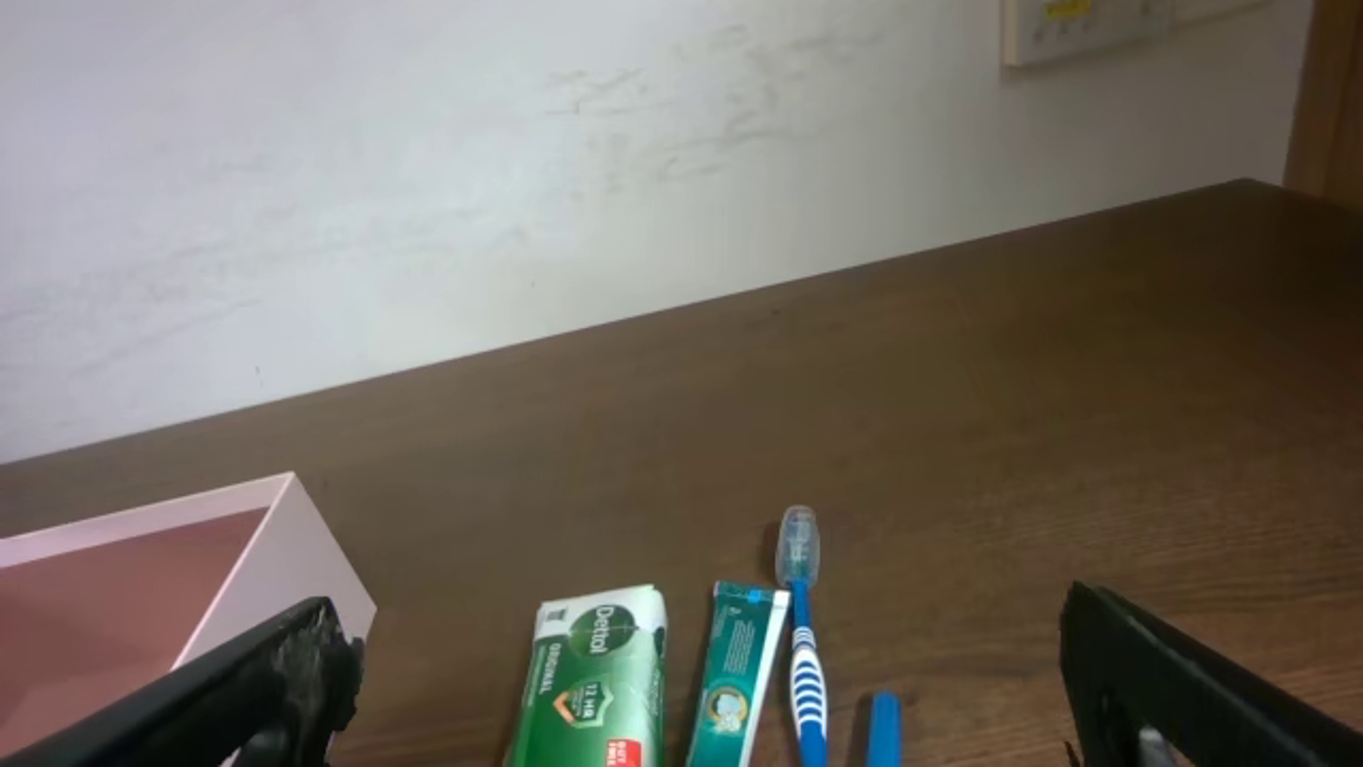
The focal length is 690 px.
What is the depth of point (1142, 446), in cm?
35.1
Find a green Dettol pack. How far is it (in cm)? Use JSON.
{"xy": [588, 725], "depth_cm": 24.2}
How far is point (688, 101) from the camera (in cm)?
55.1
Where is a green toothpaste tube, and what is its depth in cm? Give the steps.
Pixel: (746, 625)
Opposite edges: (703, 673), (768, 683)
Size in the image = √((768 - 703)² + (683 - 673)²) = 66 px
Actual size ≈ 2.5 cm
Depth = focal length × actual size / size in the image = 690 × 2.5 / 66 = 26.1 cm
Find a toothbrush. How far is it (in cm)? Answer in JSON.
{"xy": [797, 546], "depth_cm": 31.1}
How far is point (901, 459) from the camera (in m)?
0.382
